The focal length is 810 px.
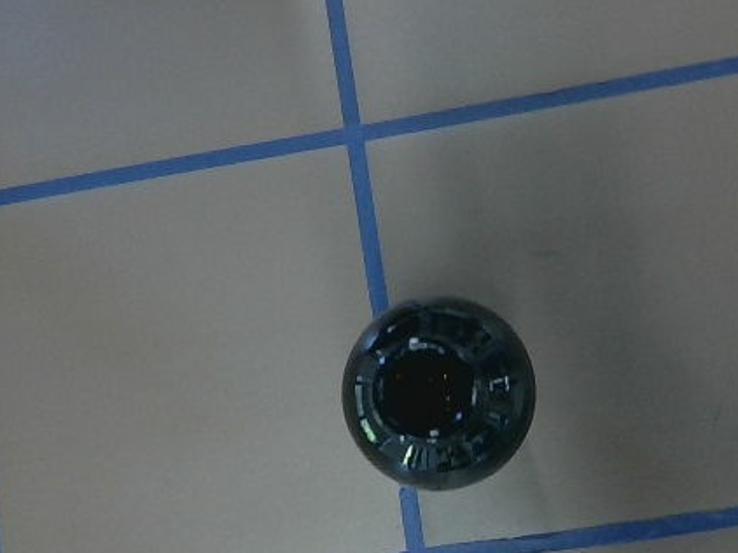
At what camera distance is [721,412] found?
42.0 centimetres

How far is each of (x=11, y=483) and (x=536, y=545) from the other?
295 millimetres

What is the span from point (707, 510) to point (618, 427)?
0.063 meters

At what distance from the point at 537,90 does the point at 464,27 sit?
0.056m

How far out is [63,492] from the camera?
46.0cm

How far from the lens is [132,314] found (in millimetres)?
469

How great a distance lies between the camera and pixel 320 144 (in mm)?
468

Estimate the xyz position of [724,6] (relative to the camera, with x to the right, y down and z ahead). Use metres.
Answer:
(0.199, -0.151, 0.449)

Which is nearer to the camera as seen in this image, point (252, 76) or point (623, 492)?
point (623, 492)

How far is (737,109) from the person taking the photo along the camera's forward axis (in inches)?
17.33

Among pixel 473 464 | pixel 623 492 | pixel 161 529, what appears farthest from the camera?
pixel 161 529

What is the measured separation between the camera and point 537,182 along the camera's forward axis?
449mm

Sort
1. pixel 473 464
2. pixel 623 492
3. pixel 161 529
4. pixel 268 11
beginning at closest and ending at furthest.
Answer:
pixel 473 464, pixel 623 492, pixel 161 529, pixel 268 11

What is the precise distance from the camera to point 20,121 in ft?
1.618

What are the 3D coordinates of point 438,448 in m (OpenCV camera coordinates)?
(0.025, 0.062, 0.289)

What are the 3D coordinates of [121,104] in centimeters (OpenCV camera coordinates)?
(-14.3, -10.0, 48.7)

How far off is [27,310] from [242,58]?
191 mm

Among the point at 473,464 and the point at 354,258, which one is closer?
the point at 473,464

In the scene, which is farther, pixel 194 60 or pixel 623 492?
pixel 194 60

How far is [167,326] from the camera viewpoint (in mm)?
466

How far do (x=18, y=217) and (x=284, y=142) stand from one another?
0.529 ft

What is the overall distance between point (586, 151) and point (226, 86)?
8.25 inches

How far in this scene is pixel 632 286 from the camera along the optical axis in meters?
0.435
